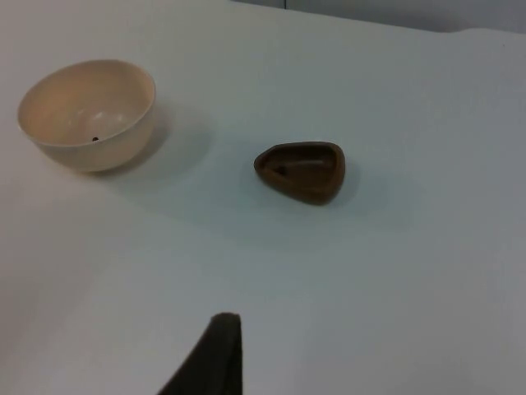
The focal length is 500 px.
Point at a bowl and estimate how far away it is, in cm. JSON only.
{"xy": [88, 114], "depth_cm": 60.3}
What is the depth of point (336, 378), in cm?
39.4
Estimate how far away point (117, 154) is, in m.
0.522
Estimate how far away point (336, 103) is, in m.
0.616
